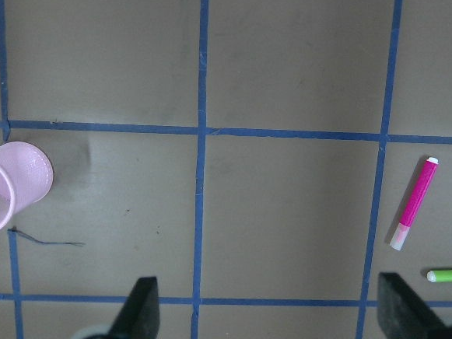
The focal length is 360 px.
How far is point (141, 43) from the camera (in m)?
0.384
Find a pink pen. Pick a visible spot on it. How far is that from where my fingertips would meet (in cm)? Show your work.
Where the fingertips would meet: pixel (266, 285), depth ≈ 16.0 cm
Pink pen: pixel (429, 167), depth ≈ 42.5 cm
Ahead = object depth - fingertip depth = 42.5 - 16.0 = 26.5 cm
Right of the fingertips ≈ 21.1 cm
Down from the fingertips ≈ -3.9 cm
Distance = √(ahead² + right² + down²) = √(26.5² + 21.1² + (-3.9)²) = 34.1 cm
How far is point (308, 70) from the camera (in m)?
0.397
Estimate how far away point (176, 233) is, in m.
0.439
